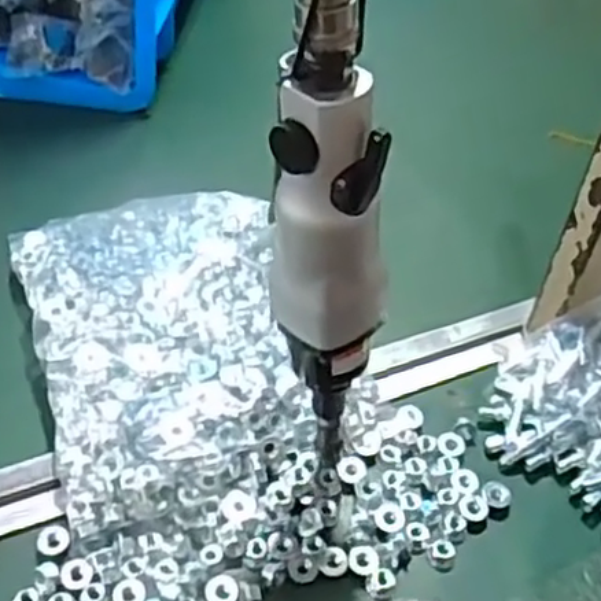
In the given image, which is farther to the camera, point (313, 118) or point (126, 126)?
point (126, 126)

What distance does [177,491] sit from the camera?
0.495 m

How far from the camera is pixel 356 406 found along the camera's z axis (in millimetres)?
540

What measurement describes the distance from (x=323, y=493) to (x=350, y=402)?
5.7cm

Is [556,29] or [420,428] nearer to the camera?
[420,428]

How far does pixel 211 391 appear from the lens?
516 millimetres

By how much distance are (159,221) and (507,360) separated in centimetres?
25.4

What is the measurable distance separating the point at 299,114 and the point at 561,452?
297 mm

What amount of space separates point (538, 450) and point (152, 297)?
258 mm

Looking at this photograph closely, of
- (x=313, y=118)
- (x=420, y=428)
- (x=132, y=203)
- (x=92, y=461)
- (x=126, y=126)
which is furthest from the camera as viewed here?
(x=126, y=126)

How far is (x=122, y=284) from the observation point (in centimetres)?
57.9

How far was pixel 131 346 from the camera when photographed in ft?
1.762

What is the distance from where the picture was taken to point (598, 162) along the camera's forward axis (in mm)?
487

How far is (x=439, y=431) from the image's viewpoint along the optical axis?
1.802 feet

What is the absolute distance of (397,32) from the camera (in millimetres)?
893

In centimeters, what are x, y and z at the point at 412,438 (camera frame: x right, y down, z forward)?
(6.8, 8.3, 54.1)

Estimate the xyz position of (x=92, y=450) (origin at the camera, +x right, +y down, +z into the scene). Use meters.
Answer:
(-0.115, 0.083, 0.499)

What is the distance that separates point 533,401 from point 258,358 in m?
0.173

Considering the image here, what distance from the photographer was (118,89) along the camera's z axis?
735mm

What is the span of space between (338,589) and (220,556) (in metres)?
0.066

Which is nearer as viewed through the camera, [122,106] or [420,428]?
[420,428]

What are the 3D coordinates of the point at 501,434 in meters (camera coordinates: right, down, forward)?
(0.125, 0.083, 0.553)

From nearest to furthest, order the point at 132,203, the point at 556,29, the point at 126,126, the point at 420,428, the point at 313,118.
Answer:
1. the point at 313,118
2. the point at 420,428
3. the point at 132,203
4. the point at 126,126
5. the point at 556,29
